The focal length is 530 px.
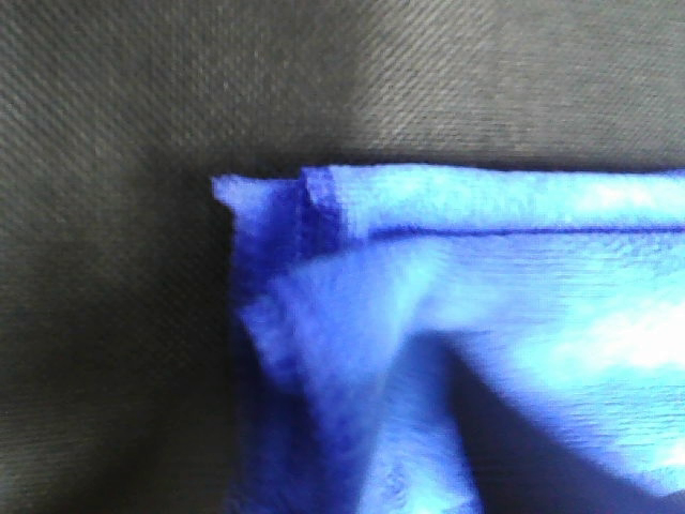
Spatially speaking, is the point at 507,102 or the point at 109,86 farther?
the point at 507,102

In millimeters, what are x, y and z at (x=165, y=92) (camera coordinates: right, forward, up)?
(-33, 99, 26)

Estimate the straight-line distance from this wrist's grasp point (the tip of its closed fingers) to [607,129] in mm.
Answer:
88

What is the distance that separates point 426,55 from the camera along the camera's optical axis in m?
0.113

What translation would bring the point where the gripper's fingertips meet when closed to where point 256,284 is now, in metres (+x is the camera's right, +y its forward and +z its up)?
(-0.017, -0.013, 0.021)

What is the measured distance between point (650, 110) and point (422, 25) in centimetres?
6.6

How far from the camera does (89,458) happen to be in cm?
10.8

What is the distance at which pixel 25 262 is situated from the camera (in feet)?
0.317

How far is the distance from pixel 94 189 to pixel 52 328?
2.8 centimetres

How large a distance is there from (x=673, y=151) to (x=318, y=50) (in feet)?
0.325

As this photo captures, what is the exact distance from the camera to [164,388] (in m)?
0.110

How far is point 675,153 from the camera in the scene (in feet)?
0.460

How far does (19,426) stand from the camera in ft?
0.337

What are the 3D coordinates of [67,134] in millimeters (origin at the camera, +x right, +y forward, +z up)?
(-48, 94, 17)

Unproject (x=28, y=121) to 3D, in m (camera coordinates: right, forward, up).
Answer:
(-0.053, 0.091, 0.019)

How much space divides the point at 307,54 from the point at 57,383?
0.266ft

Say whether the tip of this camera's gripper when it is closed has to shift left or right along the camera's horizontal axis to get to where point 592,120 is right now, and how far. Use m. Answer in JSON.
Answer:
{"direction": "right", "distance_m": 0.061}

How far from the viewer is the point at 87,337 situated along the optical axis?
10.4 cm

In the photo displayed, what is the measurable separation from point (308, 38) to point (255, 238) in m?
0.041

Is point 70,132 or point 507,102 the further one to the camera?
point 507,102

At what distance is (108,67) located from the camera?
3.73 inches

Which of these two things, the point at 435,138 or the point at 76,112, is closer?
the point at 76,112

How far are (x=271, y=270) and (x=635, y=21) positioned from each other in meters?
0.103

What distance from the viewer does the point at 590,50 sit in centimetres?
12.5
